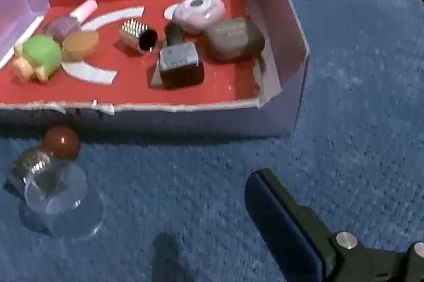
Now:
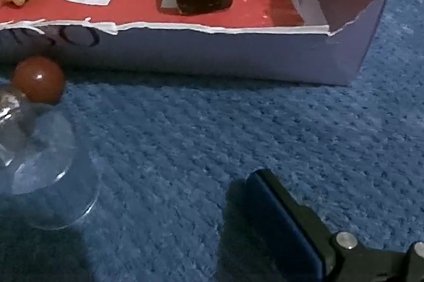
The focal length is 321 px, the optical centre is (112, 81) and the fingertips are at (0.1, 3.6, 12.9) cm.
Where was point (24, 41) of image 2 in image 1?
[51, 116]
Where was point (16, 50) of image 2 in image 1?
[44, 120]
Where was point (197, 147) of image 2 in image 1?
[170, 186]
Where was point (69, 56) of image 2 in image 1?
[83, 124]
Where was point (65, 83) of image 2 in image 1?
[80, 144]
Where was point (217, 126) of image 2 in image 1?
[185, 171]
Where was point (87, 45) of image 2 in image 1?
[95, 119]
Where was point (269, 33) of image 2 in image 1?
[215, 109]
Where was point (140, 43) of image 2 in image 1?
[130, 118]
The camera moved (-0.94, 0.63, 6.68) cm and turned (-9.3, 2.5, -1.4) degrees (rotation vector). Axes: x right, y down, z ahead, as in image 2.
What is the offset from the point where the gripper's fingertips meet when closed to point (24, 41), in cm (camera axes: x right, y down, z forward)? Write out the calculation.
In image 1: (51, 116)
Lens distortion: too large to triangulate
Depth by eye ≈ 15.0 cm
Right of the camera = (x - centre x) * depth / focal length = (24 - 112) * 15.0 / 321 = -4.1 cm
Down from the camera = (y - centre y) * depth / focal length = (41 - 81) * 15.0 / 321 = -1.9 cm
Offset = (right, down, depth) - fingertips = (-4.1, -1.9, 15.0) - (0.1, 3.6, 12.9) = (-4.2, -5.5, 2.1) cm
Between the fingers? no
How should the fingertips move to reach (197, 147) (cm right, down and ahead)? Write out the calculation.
In image 1: (170, 186)
Lens distortion: small
With the camera's turn undone = (170, 186) rotated by (9.3, -2.5, 1.4) degrees = (152, 131)
Shift in x = 152 - 197 = -45 px
Pixels from centre = 152 - 112 = 40 px
Depth = (focal length * move right - pixels from centre * move ahead) / shift = (321 * (-0.94) - 40 * 6.68) / (-45) = (-301.74 - 267.2) / (-45) = -568.94 / (-45) = 12.6 cm
Right of the camera ≈ 3.5 cm
Down from the camera ≈ 2.7 cm
Offset = (right, down, depth) - fingertips = (3.5, 2.7, 12.6) - (0.1, 3.6, 12.9) = (3.4, -0.9, -0.3) cm
Between the fingers? maybe
